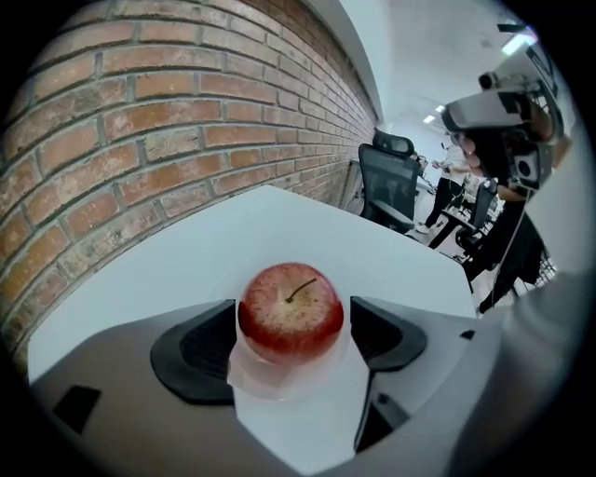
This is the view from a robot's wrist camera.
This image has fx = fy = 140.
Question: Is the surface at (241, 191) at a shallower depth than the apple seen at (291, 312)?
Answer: No.

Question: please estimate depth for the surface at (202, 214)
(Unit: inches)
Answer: 10.8in.

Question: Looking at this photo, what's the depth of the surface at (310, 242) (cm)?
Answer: 24.0cm.

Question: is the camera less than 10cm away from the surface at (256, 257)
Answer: No.

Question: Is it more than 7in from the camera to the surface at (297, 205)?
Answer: Yes.

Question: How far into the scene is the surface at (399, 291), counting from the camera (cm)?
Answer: 17.1cm.

